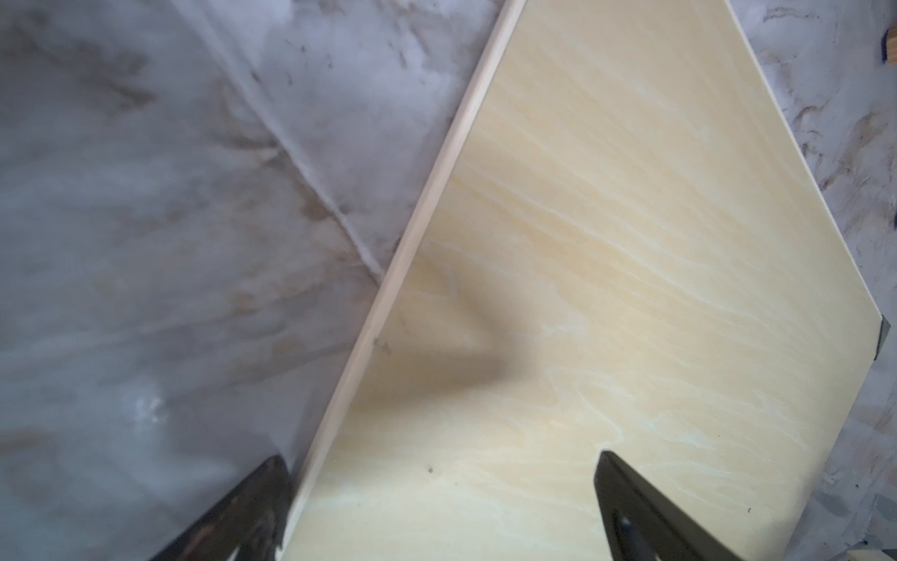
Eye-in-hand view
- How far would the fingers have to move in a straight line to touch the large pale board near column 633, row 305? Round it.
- 0.10 meters
